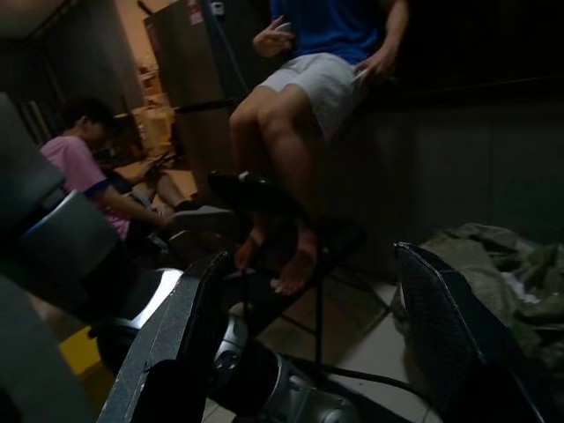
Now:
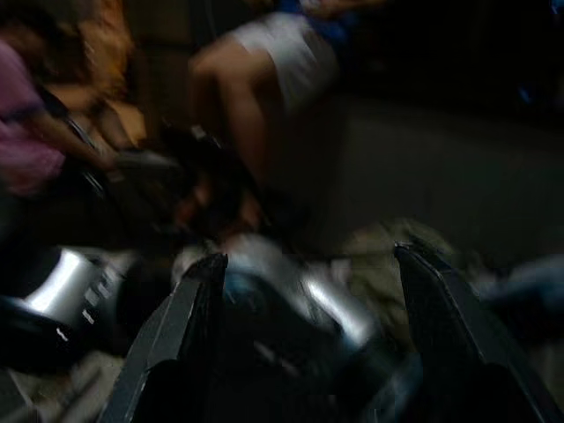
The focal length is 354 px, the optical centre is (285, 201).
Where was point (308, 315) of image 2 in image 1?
moved
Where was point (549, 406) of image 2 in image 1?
on the gripper
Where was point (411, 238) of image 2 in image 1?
[480, 242]
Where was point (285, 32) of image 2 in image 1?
[311, 65]
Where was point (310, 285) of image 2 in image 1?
moved
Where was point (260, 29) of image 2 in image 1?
[287, 72]
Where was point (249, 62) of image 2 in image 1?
[282, 100]
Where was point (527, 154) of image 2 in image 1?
out of view
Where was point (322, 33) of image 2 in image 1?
[345, 58]
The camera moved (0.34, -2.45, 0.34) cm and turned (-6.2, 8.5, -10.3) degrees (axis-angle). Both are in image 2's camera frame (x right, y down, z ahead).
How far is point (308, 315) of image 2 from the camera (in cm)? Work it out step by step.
In image 1: it moved, so can't triangulate
Depth ~ 17.3 cm
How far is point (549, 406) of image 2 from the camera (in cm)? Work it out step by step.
In image 1: it moves with the camera, so can't triangulate
Depth ~ 6.1 cm
